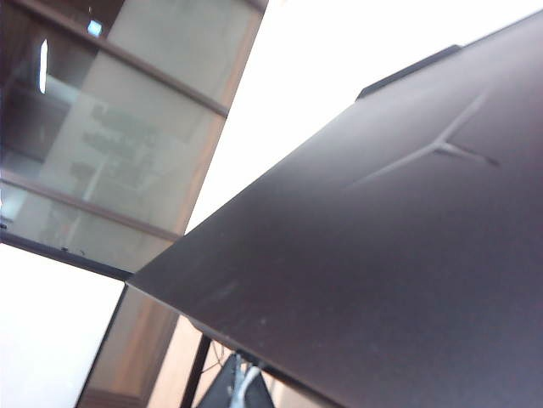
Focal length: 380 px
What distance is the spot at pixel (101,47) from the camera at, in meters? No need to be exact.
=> Looks like 2.28 meters.
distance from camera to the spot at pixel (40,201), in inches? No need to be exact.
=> Approximately 86 inches.
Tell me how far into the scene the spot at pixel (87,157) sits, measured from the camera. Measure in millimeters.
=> 2263 millimeters from the camera.
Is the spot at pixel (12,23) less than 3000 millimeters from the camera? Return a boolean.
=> true
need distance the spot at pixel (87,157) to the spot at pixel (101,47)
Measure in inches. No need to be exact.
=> It comes to 26 inches.
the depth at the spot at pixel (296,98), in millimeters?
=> 571 millimeters.
